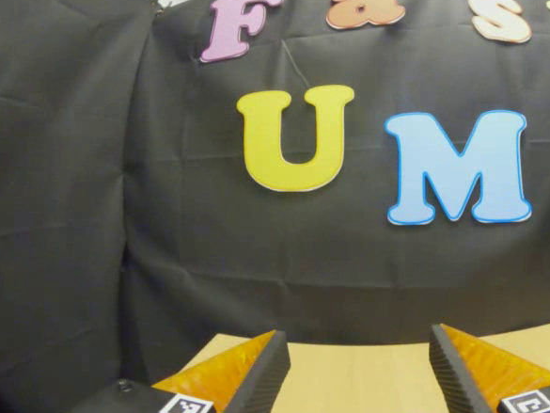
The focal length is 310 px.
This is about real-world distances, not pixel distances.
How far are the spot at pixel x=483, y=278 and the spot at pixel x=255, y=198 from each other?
About 70.5 cm.
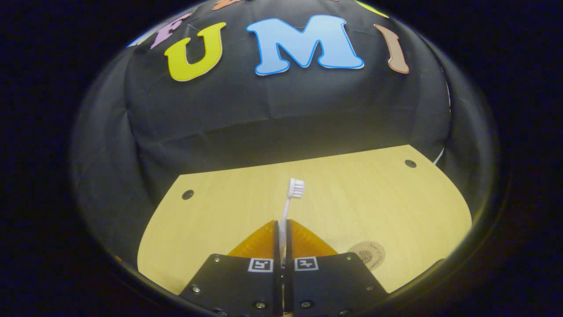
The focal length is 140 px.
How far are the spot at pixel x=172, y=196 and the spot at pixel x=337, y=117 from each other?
About 68.5 cm.
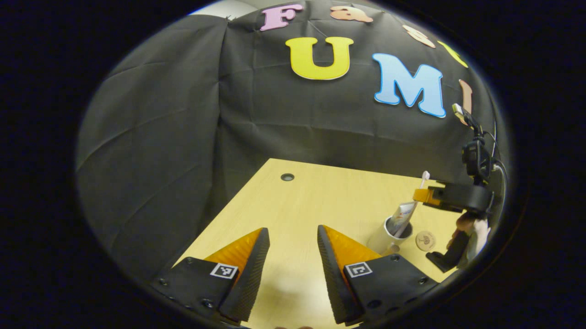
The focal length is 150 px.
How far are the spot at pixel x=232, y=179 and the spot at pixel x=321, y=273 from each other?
About 90.8 cm.
